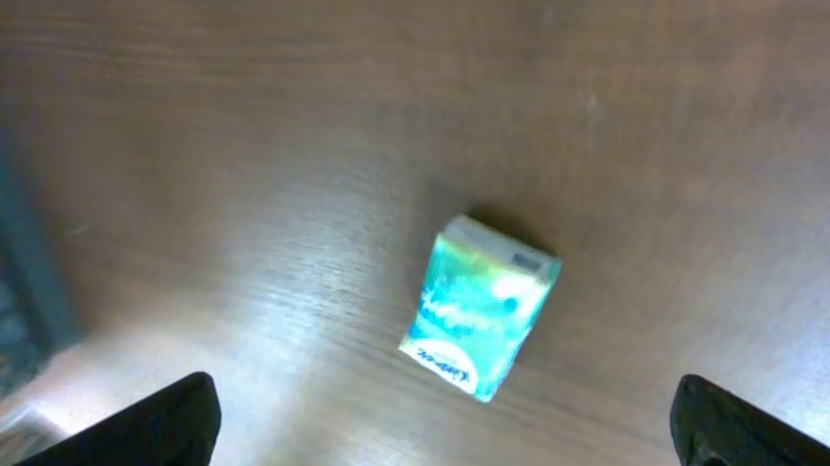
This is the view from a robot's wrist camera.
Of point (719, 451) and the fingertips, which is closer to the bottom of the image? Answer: Point (719, 451) is closer to the bottom edge than the fingertips.
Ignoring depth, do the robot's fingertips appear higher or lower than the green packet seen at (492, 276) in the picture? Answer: In the picture, the robot's fingertips appear lower than the green packet seen at (492, 276).
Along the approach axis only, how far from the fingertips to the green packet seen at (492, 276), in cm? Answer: I'd say 8.8 centimetres.
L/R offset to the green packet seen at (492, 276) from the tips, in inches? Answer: It's 0.8 inches right.
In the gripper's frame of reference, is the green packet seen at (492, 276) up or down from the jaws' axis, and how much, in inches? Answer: It's 0.8 inches down.
